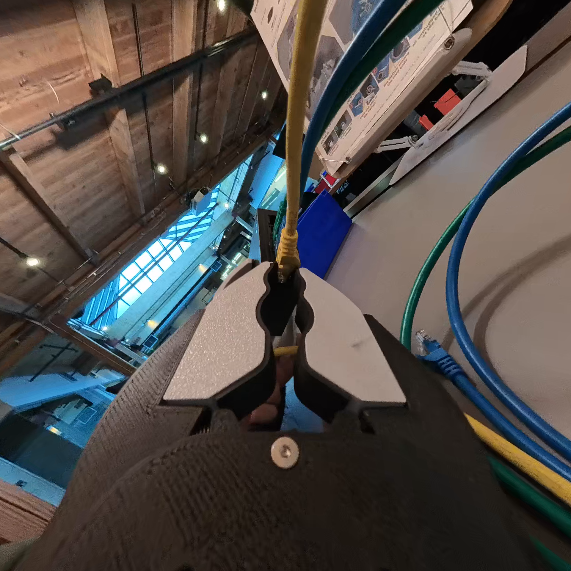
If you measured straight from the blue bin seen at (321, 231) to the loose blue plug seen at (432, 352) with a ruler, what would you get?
0.399 m

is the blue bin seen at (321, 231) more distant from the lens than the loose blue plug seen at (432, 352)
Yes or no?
yes

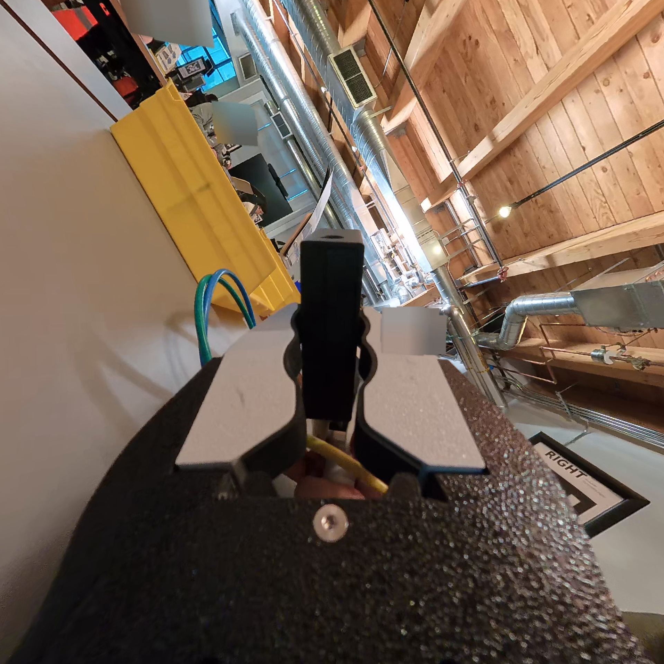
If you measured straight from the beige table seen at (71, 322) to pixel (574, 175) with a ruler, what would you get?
3.493 m

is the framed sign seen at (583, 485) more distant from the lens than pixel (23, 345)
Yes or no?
yes

